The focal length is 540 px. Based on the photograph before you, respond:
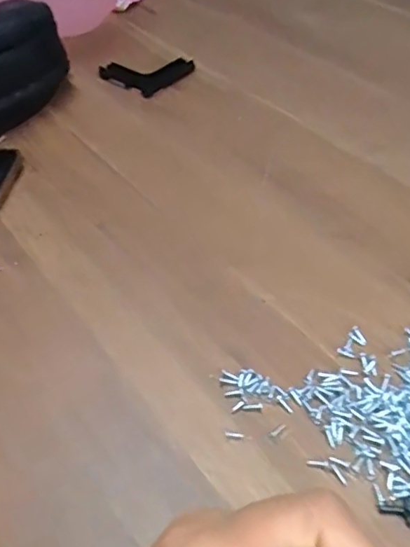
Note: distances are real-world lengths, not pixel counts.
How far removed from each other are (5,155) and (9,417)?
0.26 m

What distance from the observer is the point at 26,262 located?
15.07 inches

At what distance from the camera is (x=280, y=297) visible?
35.3 cm

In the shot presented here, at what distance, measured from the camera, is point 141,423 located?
0.30m

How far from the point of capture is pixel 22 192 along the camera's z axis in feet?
1.40

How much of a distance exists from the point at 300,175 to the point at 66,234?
18.8 centimetres

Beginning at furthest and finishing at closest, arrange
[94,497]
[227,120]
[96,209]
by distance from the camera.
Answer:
[227,120] > [96,209] > [94,497]

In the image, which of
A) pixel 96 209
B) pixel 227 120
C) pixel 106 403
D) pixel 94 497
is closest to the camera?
pixel 94 497

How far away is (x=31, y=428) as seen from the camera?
0.974 ft

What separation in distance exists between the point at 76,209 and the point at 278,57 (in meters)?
0.31

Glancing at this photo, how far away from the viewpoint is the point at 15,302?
35.9 cm

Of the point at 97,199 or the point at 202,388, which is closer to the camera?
the point at 202,388

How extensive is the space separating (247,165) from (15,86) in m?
0.22

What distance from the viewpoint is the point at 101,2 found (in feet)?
2.06

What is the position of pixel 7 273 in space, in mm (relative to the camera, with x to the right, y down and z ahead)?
(-138, 0, 377)

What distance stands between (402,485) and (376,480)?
0.01 meters

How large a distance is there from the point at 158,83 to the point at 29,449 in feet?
1.30

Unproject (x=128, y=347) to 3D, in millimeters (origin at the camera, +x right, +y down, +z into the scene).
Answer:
(-46, 44, 329)

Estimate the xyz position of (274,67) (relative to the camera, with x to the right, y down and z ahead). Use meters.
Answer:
(0.073, -0.216, 0.562)

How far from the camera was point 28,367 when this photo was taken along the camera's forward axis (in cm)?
32.3

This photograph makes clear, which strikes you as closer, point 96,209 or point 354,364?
point 354,364

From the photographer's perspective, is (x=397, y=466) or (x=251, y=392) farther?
(x=251, y=392)

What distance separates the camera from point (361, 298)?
0.35 m
